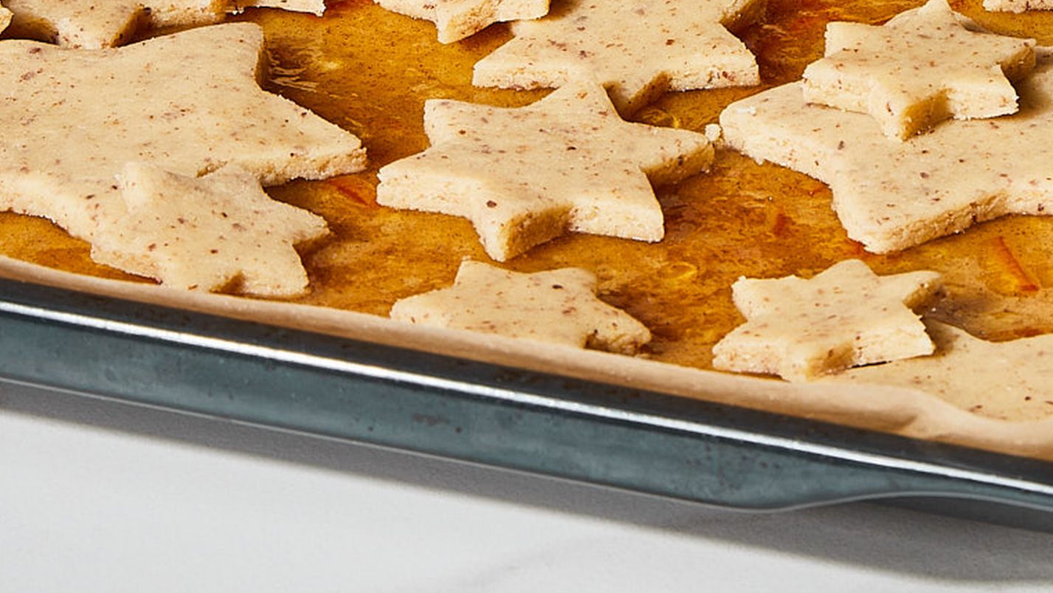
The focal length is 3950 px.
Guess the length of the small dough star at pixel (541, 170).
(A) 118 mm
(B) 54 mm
B
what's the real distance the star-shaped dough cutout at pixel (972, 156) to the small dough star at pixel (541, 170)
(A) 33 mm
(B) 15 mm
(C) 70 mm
C
